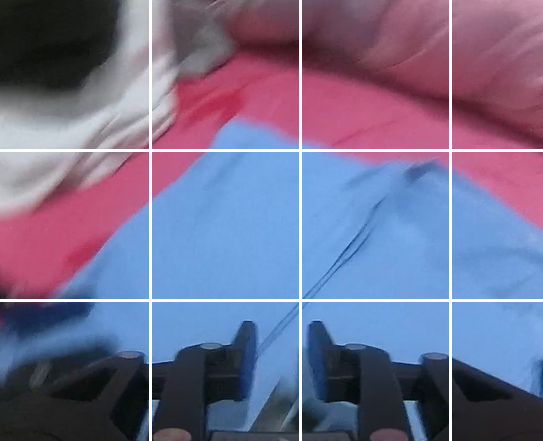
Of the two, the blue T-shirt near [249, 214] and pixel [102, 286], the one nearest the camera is pixel [102, 286].
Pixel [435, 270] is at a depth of 203 mm.
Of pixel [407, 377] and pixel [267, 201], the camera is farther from pixel [267, 201].
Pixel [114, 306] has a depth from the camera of 187 mm.
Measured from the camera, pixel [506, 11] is 226 mm away.
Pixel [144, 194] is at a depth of 255 mm.
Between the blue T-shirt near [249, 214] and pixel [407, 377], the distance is 162 mm.
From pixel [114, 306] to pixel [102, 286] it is 15 mm.
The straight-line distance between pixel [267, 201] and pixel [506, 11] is 260 mm.
